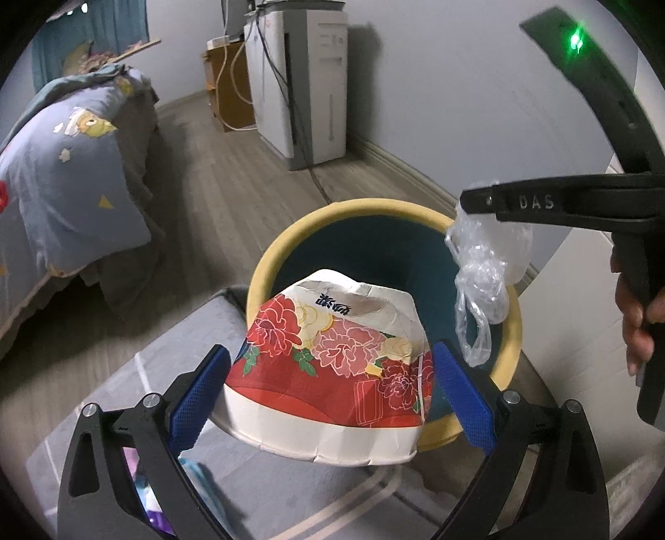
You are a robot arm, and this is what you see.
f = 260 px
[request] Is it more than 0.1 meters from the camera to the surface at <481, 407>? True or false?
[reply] False
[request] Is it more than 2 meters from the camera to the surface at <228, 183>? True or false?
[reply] False
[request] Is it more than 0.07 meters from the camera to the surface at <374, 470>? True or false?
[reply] True
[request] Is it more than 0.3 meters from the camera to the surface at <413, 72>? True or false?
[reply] True
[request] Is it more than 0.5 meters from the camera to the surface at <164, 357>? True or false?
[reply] False
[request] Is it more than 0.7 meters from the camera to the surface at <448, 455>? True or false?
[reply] False
